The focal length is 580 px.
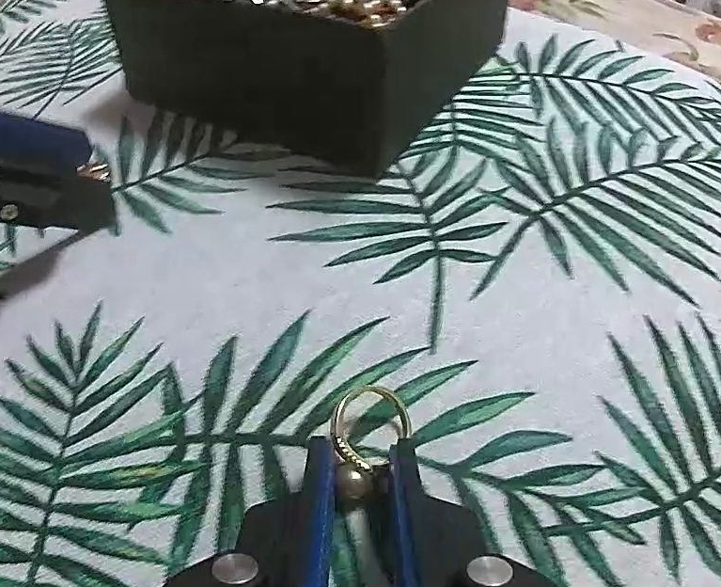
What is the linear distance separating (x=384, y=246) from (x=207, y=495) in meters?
0.09

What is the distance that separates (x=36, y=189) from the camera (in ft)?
0.51

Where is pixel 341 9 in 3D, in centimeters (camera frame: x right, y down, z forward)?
(-0.8, -12.1, 22.8)

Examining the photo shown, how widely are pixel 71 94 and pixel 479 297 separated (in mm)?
211

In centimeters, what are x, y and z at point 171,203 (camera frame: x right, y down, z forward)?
(-6.4, -3.1, 18.8)

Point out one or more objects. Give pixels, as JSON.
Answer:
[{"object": "gold ring", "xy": [369, 423]}]

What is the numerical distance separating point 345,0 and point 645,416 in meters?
0.20

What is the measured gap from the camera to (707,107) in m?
0.23

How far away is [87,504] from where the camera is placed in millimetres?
123

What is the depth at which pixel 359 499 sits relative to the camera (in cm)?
12.6

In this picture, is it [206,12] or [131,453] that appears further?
[206,12]

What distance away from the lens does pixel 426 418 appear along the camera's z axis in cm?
13.9

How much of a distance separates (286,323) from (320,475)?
0.06 m

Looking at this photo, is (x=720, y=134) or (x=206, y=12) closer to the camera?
(x=206, y=12)

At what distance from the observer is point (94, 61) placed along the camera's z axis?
0.854ft

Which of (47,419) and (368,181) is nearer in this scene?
(47,419)

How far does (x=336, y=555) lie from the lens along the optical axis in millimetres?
118

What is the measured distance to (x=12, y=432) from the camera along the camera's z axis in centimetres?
13.3
